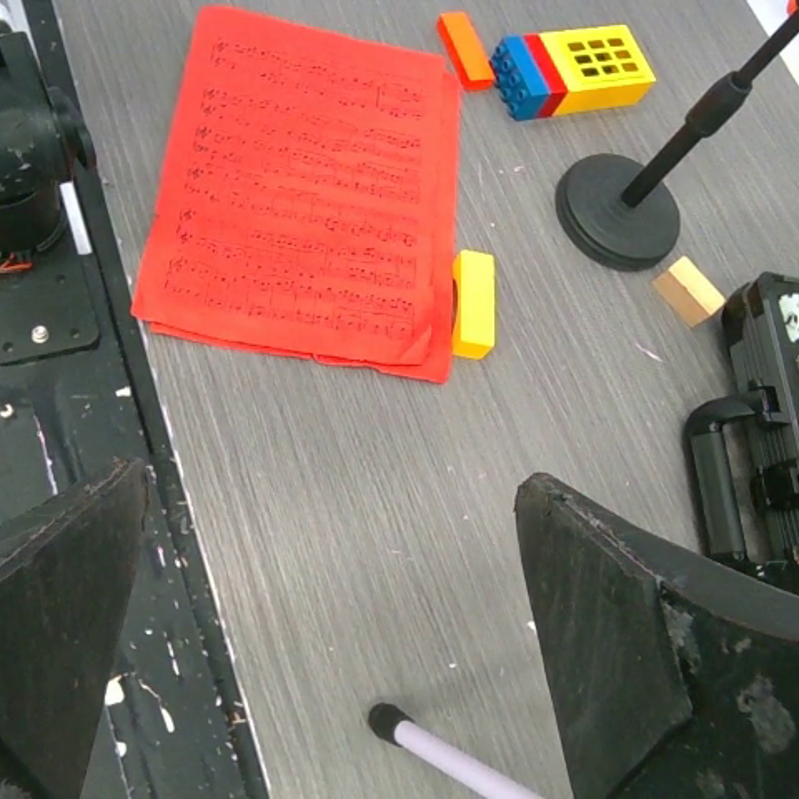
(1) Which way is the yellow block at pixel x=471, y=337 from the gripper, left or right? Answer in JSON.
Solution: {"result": "right"}
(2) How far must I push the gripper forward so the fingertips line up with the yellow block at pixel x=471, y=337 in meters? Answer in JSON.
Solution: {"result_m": 0.274}
